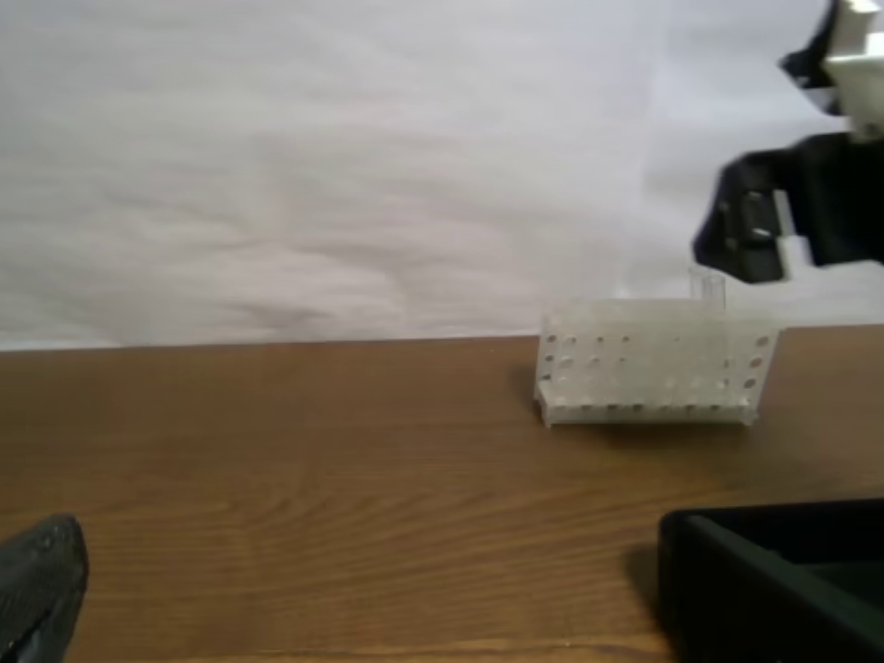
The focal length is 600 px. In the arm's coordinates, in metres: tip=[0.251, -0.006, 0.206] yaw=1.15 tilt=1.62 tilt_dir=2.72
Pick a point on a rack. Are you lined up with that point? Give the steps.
Rack: at (652, 365)
Going straight down, the gripper lands: below the image
Gap right in the image ≈ 0.203 m
Gap up in the image ≈ 0.370 m
Image right, in the arm's axes = (cos(yaw), sin(yaw)) = (cos(1.15), sin(1.15)) = (0.408, 0.913)
Image up, in the arm's axes = (-sin(yaw), cos(yaw)) = (-0.913, 0.408)
Move = gap right * image right + gap up * image up = 0.203 * (0.408, 0.913) + 0.370 * (-0.913, 0.408) = (-0.255, 0.336) m
New position = tip + move = (0.251, -0.006) + (-0.255, 0.336) = (-0.004, 0.330) m
Distance to move = sqrt((-0.255)^2 + 0.336^2) = 0.422 m
Lined up (within 0.02 m)? 0.422 >= 0.02, so no
